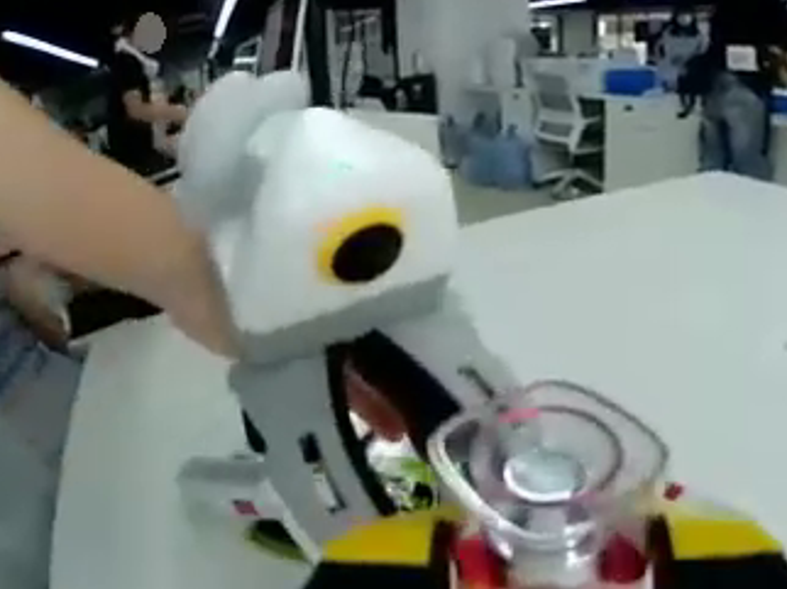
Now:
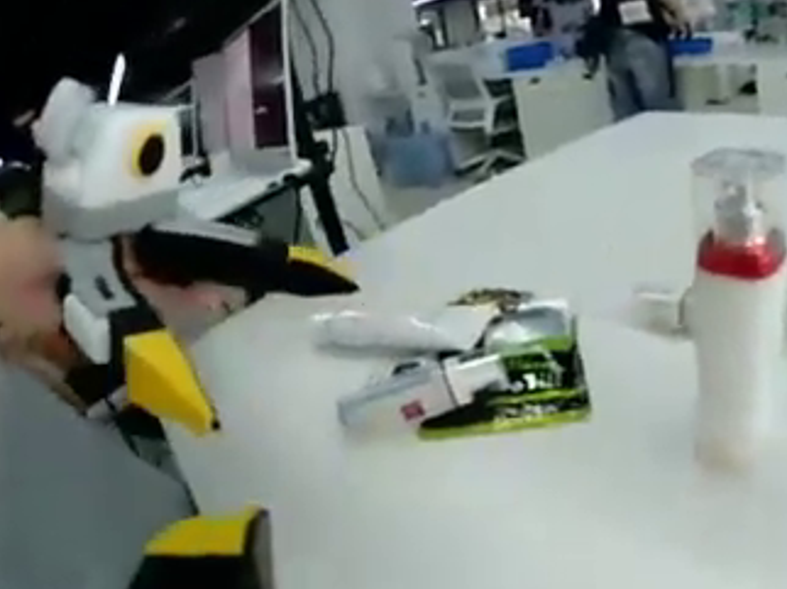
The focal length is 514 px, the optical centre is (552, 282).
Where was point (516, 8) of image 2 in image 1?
[632, 31]
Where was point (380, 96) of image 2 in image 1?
[474, 89]
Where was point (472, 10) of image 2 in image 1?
[592, 24]
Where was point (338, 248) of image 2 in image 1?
hidden
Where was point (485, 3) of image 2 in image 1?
[605, 19]
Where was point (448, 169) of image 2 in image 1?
[526, 179]
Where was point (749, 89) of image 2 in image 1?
out of view
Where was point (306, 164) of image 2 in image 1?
hidden
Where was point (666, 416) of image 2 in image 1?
out of view
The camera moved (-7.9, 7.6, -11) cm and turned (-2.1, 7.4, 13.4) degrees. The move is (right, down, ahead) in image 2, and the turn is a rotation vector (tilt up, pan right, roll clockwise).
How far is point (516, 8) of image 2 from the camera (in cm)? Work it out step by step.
Same point in image 1: (632, 31)
Lens distortion: too large to triangulate
Estimated depth ≈ 486.5 cm
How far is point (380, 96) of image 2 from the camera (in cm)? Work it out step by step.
Same point in image 1: (474, 89)
Lens distortion: too large to triangulate
Estimated depth ≈ 399.2 cm
